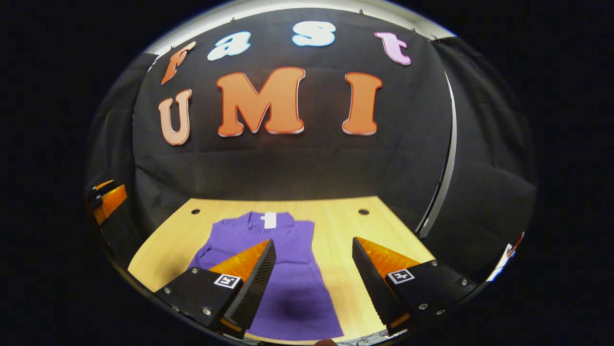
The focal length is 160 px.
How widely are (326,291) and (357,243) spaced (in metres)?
0.290

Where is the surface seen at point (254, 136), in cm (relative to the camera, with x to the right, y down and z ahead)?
(-21.3, -18.6, 57.2)

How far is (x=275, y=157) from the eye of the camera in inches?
24.90

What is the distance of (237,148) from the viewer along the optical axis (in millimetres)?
592

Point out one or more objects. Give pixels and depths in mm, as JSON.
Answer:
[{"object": "purple garment", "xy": [283, 269], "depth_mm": 351}, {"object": "light wooden counter", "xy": [336, 226], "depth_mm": 587}]

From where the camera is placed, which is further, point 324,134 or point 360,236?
point 324,134

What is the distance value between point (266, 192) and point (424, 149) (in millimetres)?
856

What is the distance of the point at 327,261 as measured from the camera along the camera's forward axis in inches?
15.65

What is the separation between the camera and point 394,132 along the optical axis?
0.603 metres

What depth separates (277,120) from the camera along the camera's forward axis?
0.543 meters

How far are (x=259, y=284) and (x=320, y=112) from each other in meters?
0.598

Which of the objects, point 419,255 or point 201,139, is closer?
point 419,255

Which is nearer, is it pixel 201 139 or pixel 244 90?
pixel 244 90

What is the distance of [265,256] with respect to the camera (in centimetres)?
10.9

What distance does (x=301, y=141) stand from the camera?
0.603 m

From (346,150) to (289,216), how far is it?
1.326 ft

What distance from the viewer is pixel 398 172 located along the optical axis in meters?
0.712

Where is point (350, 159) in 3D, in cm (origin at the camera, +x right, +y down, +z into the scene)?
(19.0, -9.1, 66.7)
